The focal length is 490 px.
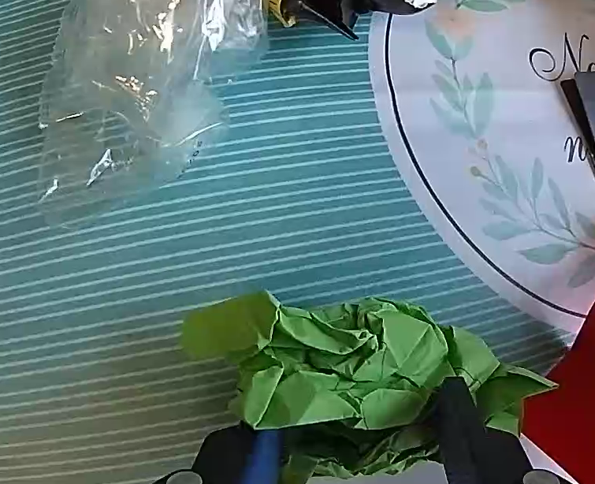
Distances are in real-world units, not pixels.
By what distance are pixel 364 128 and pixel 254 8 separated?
5.7 cm

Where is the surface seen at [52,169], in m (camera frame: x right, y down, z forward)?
(-0.085, -0.026, 0.151)

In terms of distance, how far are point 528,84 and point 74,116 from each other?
0.578 ft

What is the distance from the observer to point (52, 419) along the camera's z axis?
136 mm

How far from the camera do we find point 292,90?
0.541 ft

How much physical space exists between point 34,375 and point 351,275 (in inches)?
4.34

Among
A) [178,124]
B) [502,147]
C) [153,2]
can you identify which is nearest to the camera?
[153,2]

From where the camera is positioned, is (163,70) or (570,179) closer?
(163,70)

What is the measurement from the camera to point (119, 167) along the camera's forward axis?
153mm

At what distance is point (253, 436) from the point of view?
0.093m

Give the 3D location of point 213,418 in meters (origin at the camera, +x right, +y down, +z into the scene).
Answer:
(-0.027, 0.054, 0.142)

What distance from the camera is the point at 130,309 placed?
145 millimetres

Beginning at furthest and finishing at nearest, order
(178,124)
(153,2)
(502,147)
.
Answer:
1. (502,147)
2. (178,124)
3. (153,2)

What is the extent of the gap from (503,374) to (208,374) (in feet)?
0.288

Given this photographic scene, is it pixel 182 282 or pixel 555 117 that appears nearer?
pixel 182 282

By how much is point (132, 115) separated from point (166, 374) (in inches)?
3.07

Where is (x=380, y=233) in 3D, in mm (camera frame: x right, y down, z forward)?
(27, -3, 159)

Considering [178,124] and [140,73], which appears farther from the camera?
[178,124]

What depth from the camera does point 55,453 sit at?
13.4 cm

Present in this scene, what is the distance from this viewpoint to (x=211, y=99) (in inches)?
6.06

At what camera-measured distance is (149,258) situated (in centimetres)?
14.9

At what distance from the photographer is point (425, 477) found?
144 mm

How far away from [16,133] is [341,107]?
118 millimetres
